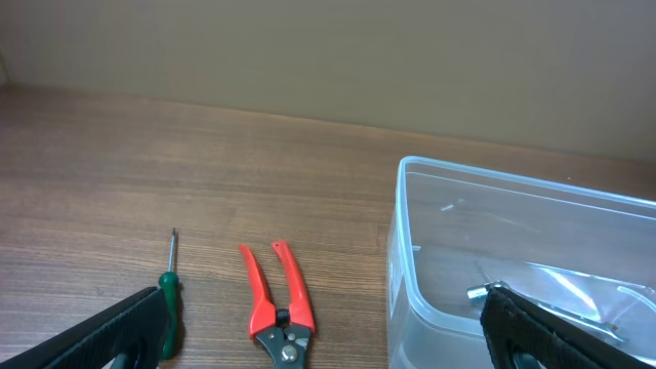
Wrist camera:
What is the remaining forward travel for the fingers to reach the green-handled screwdriver?

The green-handled screwdriver is 14.0 cm ahead.

How far apart sideways are the gripper tips and the green-handled screwdriver, and in what direction?

About 13.1 cm left, I think.

